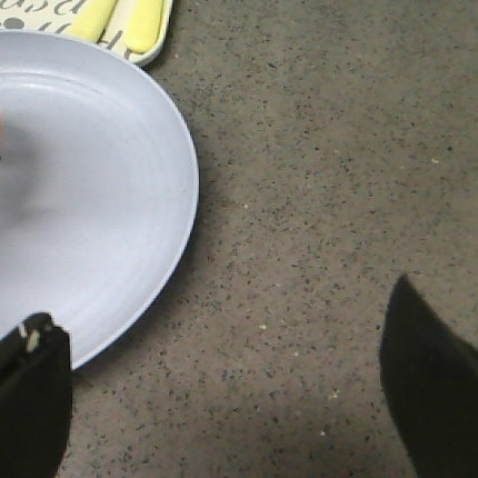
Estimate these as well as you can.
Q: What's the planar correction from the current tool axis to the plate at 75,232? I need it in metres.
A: 0.08 m left and 0.05 m down
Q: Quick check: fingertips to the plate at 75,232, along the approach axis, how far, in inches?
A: 7 in
